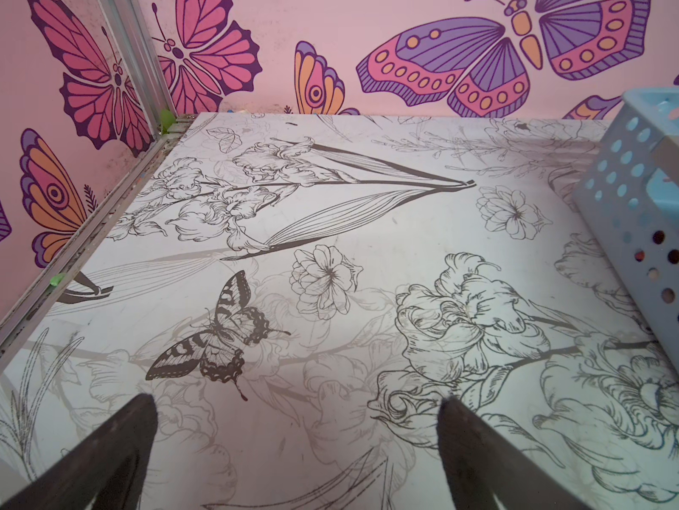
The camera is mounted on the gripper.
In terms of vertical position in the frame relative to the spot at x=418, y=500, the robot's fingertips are further up.
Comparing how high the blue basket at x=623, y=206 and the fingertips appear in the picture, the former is higher.
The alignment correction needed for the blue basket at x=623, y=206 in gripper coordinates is 22.3 cm right and 2.5 cm up.
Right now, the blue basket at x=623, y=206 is 25.6 cm from the gripper tips.
